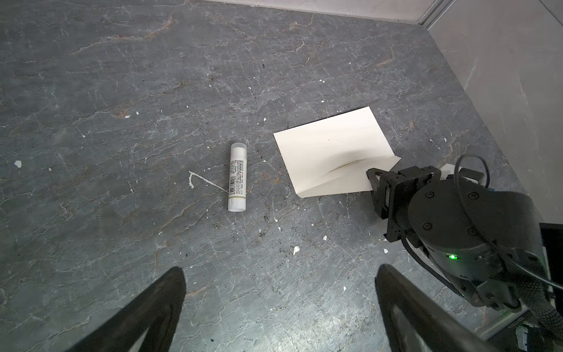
Operator: Can you tell me whether pixel (299, 271) or pixel (487, 246) is closer to the camera?
Robot: pixel (487, 246)
Operator: Estimate the camera's range to the small white glue stick located at (237, 177). No need to be exact.
Robot: 29 cm
Operator: Depth reading at pixel (438, 134)? No need to be exact.
Robot: 47 cm
Operator: What's the 3D distance pixel (396, 236) to the small white glue stick located at (237, 177)? No need to be exact.
Robot: 25 cm
Operator: how far away is pixel (383, 182) from the camera in this shot
No need to be exact.
Robot: 26 cm
Operator: How far away from the viewer does pixel (396, 236) sit? No need to be exact.
Robot: 29 cm
Operator: i need the depth for pixel (261, 251)
No need to be exact.
Robot: 28 cm
Operator: How much distance lies between pixel (177, 242) and pixel (383, 182), point to point? No need to be exact.
Robot: 29 cm
